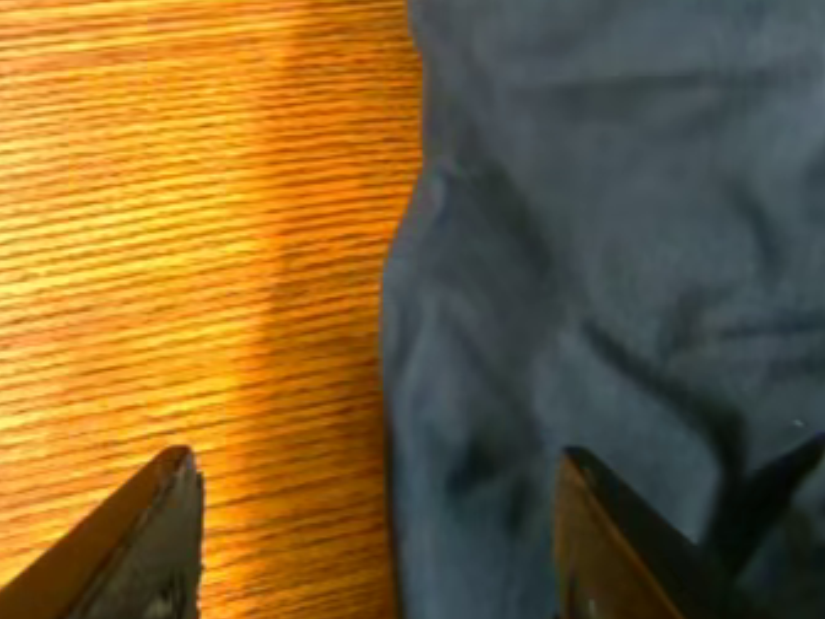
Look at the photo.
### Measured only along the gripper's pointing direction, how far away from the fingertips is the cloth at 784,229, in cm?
8.6

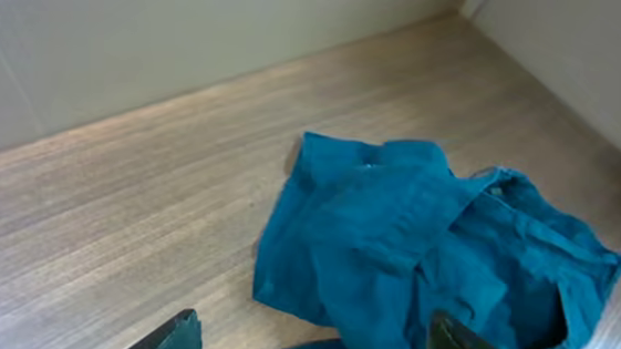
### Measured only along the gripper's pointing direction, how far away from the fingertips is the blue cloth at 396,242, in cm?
17.9

